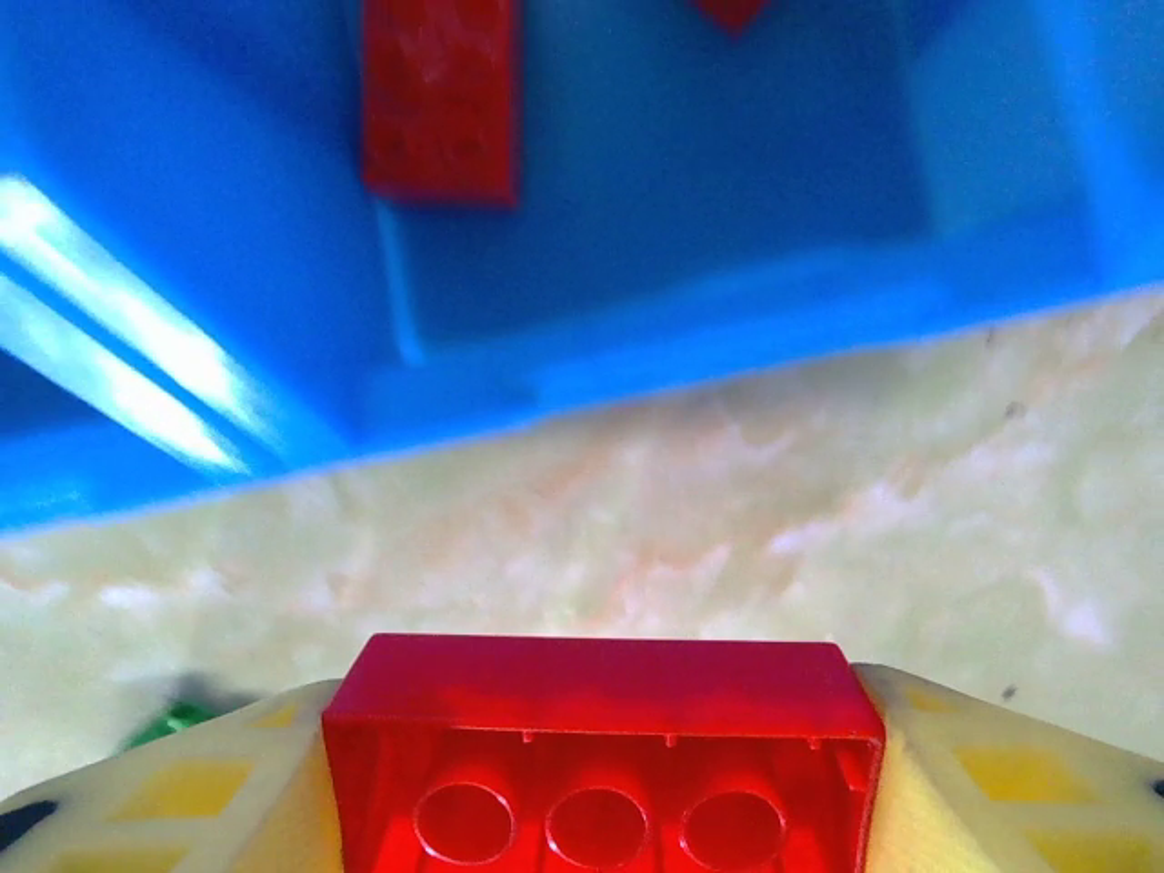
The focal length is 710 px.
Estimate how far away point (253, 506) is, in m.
0.184
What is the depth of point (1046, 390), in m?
0.171
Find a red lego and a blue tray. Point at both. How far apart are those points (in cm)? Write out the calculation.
Red lego: at (491, 753), depth: about 7.9 cm
Blue tray: at (855, 173), depth: about 16.5 cm
Offset across the image: about 12.2 cm
Depth offset = 16.5 - 7.9 = 8.6 cm
Straight-line distance = sqrt(offset across the image^2 + depth offset^2) = sqrt(12.2^2 + 8.6^2) = 14.9 cm
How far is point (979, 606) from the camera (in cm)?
17.7
